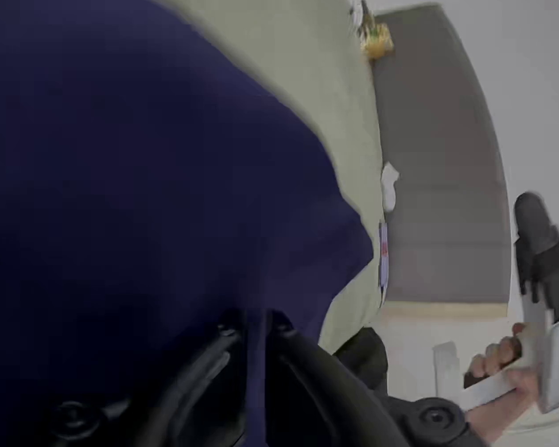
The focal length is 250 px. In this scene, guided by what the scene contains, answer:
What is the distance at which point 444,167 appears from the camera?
23.80 inches

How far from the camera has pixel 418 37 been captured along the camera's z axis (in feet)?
2.14

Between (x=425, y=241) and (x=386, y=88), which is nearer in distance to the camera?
(x=425, y=241)

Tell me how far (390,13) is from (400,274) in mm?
986

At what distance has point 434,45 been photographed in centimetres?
62.2

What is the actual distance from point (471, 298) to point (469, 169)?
34.8 cm

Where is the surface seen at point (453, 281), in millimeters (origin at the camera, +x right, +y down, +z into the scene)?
(469, 161, 567)

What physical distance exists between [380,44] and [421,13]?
32.4 centimetres

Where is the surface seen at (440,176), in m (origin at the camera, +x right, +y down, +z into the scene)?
(0.455, -0.125, 0.610)

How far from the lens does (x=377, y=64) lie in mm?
744

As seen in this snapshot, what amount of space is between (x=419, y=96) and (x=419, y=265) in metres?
0.52

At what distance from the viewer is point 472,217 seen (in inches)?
21.83

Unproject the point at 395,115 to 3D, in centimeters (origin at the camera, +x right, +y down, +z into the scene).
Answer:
(37.3, -33.3, 69.8)

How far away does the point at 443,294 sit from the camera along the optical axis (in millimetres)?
578

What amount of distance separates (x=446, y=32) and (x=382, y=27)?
0.28 meters

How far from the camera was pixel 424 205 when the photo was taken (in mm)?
632

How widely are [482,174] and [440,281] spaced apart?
0.31 m

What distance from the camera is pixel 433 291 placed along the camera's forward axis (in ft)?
1.95

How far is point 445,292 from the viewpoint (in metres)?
0.57
